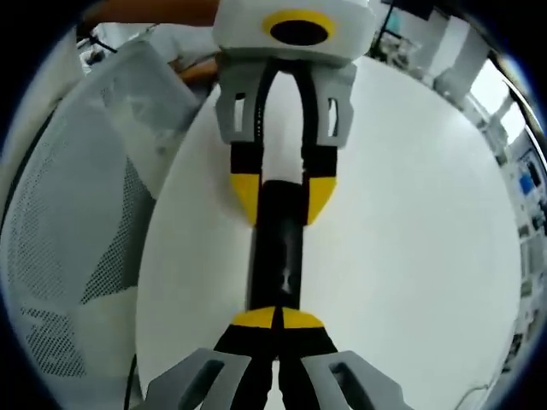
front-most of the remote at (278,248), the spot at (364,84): The remote at (278,248).
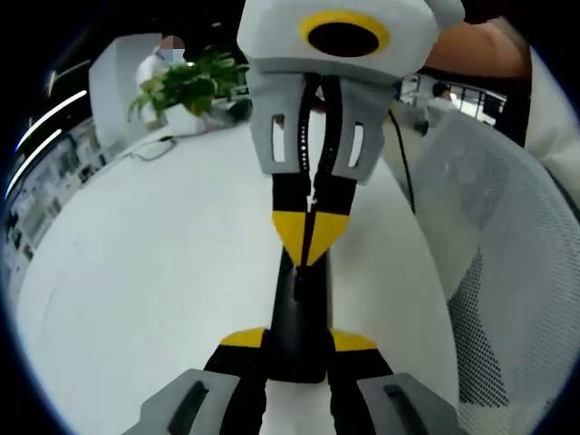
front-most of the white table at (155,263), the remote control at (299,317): The remote control.
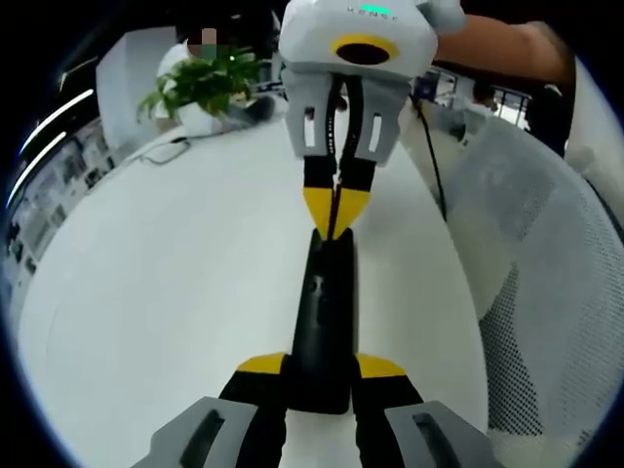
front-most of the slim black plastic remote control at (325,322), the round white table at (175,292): The slim black plastic remote control.
